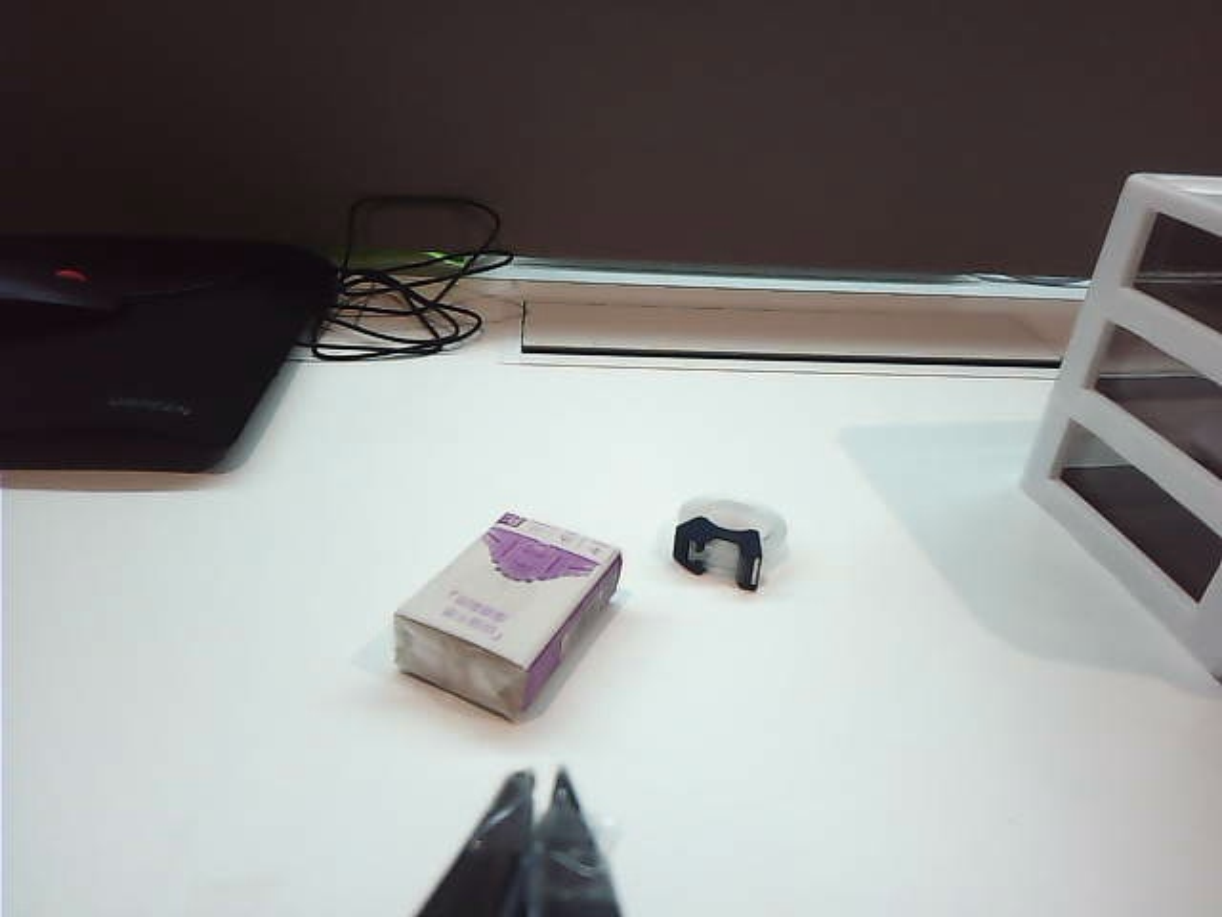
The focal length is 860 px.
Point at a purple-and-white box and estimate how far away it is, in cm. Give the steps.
Location: (510, 612)
Opposite edges: (436, 577), (582, 643)
Apparent size = sqrt((582 - 436)^2 + (643 - 577)^2) = 160 px
Real size ≈ 5.8 cm
Distance from the camera = focal length * real size / apparent size = 860 * 5.8 / 160 = 31.2 cm
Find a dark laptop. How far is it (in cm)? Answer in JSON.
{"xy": [132, 344], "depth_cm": 46.7}
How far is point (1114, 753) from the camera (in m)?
0.298
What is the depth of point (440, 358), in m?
0.539
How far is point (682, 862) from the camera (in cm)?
25.2
